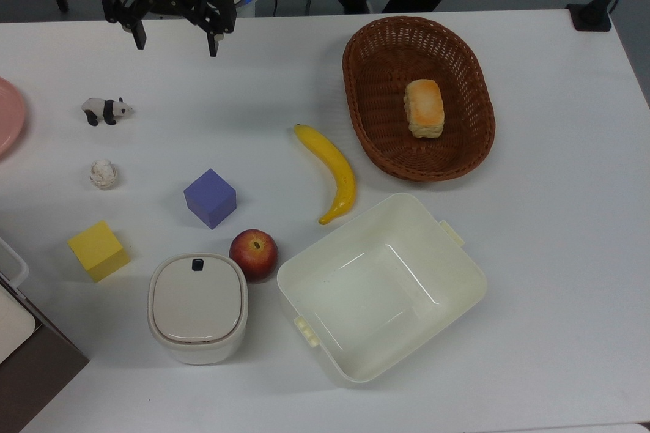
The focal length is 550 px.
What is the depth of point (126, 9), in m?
0.642
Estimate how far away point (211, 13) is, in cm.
63.4
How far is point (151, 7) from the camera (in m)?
0.602
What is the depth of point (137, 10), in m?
0.612
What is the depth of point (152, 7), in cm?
60.2
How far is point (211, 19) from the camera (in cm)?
63.8
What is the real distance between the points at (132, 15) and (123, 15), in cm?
2.2
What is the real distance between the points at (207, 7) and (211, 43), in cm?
4.2
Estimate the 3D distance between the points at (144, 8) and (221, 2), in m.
0.090
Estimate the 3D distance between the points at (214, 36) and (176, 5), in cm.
6.7
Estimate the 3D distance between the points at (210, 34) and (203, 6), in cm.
3.2
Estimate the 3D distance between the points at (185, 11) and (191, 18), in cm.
0.9
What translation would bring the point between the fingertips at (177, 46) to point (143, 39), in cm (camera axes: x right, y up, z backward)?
-4.2, 0.8, 0.1
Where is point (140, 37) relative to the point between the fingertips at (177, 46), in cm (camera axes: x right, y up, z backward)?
-4.4, 0.7, 1.3
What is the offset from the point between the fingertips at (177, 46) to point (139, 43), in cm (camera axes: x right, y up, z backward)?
-4.6, 0.0, 1.0
